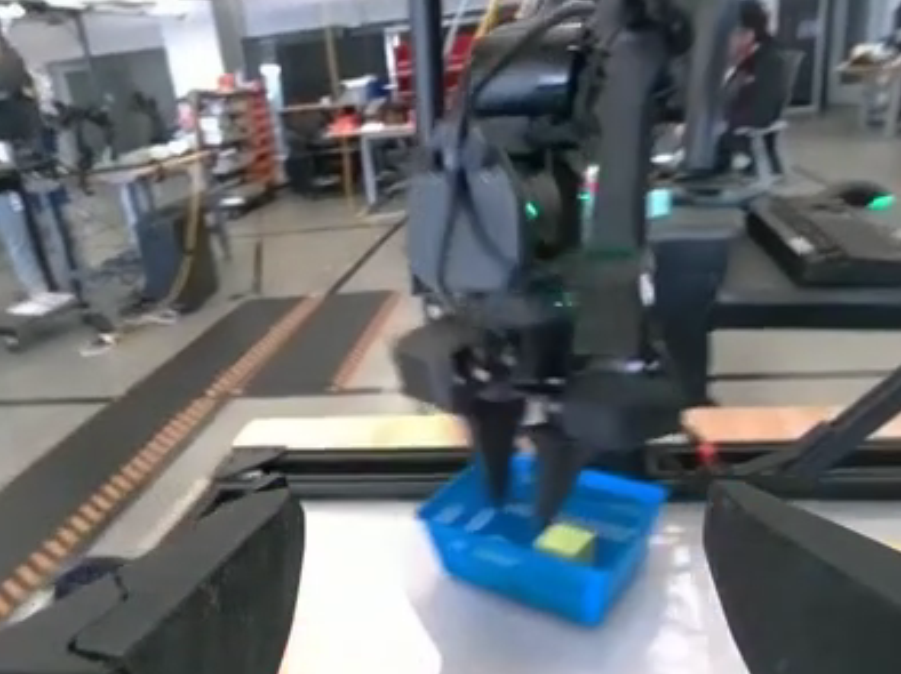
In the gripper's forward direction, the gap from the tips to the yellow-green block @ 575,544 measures 0.361 metres.
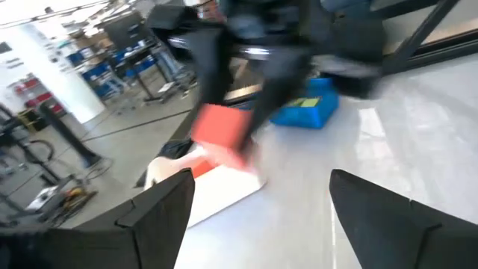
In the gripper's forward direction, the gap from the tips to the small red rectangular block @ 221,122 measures 0.055 metres.
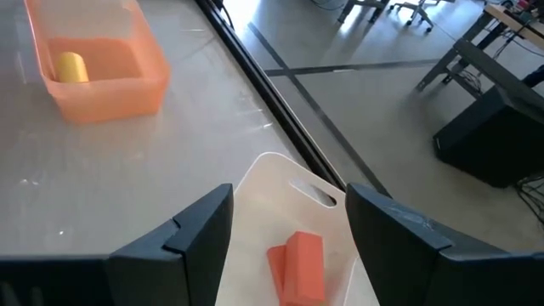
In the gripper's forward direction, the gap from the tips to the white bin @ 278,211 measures 0.185 metres.
